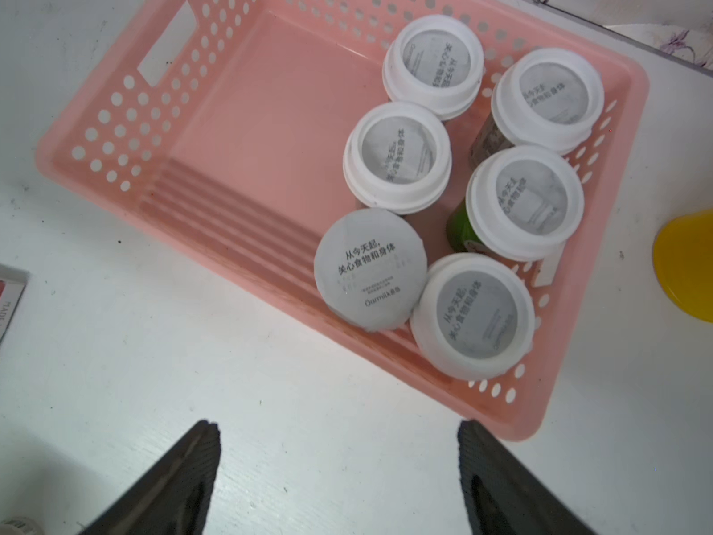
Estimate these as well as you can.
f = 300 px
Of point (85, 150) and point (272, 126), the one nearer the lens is point (85, 150).
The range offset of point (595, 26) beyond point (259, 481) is 4.8 in.
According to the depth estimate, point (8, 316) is 8.8 in from the camera.
